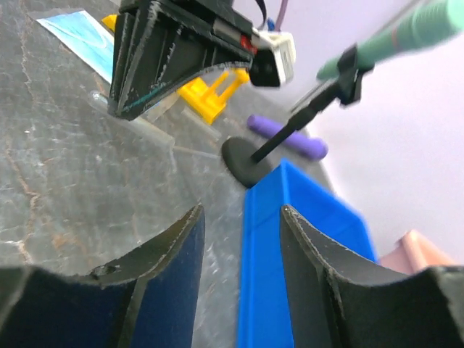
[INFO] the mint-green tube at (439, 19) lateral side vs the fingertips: right
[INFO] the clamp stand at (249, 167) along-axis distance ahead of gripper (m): 0.251
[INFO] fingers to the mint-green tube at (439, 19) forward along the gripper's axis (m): 0.232
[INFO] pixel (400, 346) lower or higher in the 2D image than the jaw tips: lower
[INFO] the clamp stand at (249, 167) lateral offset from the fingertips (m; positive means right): 0.009
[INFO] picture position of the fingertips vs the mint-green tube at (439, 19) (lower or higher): lower
